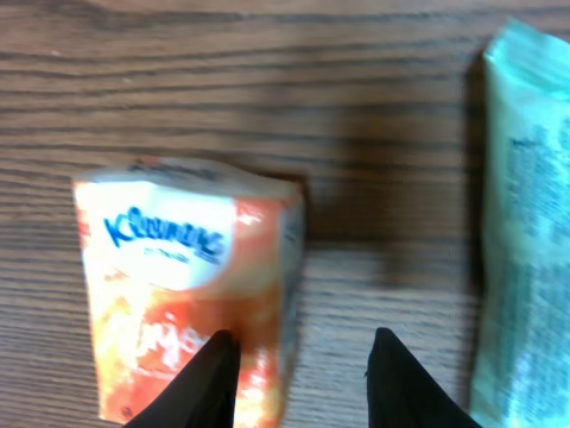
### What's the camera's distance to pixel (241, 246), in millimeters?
around 88 millimeters

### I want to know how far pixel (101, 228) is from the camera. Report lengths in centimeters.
around 9 centimeters

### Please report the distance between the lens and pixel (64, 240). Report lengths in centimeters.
around 13 centimeters

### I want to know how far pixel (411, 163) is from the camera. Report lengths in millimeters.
around 100 millimeters

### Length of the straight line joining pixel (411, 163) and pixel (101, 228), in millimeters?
around 80 millimeters

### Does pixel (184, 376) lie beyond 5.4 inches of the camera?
nope

